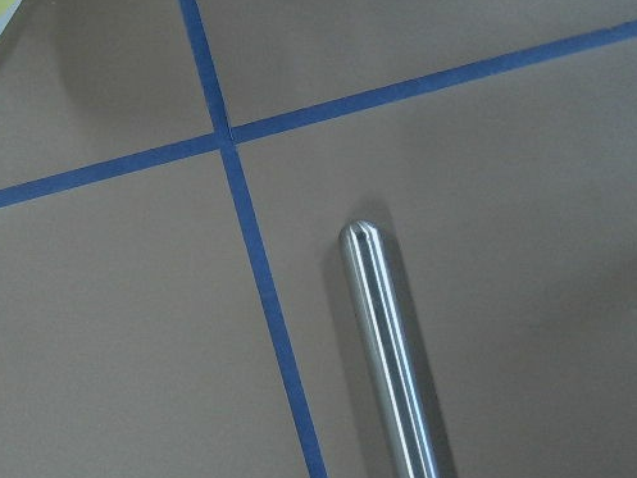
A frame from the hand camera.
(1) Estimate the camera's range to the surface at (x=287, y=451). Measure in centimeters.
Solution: 33.7 centimeters
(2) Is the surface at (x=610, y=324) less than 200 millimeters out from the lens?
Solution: nope
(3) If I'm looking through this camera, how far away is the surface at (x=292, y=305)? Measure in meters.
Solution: 0.341 meters
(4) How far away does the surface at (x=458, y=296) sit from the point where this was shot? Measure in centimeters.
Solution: 34.7 centimeters
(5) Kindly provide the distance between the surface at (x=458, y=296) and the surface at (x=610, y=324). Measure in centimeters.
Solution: 9.1 centimeters
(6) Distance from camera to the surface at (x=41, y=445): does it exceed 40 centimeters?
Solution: nope
